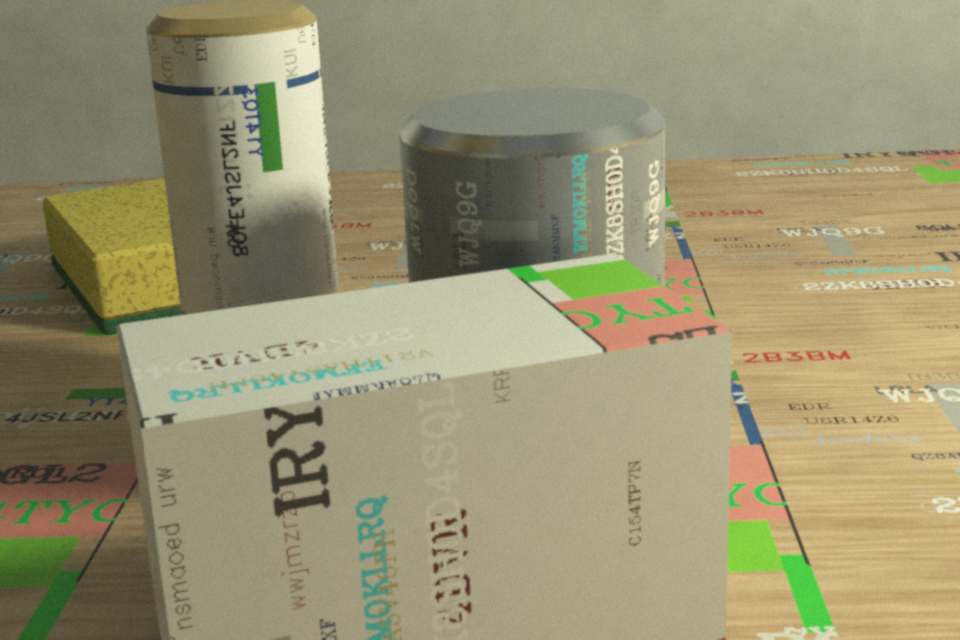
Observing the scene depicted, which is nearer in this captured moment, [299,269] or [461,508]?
[461,508]

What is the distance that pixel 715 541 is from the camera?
0.315 metres

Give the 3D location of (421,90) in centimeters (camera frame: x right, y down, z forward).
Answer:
(-4.2, -16.4, 98.3)

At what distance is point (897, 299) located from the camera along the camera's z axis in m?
0.549

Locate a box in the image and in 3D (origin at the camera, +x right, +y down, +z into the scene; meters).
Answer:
[438, 461], at (-0.009, 0.029, 0.286)

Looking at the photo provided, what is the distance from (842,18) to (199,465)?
78.9 centimetres

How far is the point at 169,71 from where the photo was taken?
420 millimetres

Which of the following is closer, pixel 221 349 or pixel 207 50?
pixel 221 349

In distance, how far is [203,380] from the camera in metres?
0.283

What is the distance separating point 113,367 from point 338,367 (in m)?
0.254

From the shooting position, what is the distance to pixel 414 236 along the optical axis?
380 millimetres

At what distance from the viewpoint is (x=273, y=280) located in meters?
0.438

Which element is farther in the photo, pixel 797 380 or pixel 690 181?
pixel 690 181

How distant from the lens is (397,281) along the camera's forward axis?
59.9 cm

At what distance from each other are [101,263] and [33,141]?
1.670ft

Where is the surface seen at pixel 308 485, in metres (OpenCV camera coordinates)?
(-0.035, 0.033, 0.278)

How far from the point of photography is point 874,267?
58.9cm

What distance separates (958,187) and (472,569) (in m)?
0.492
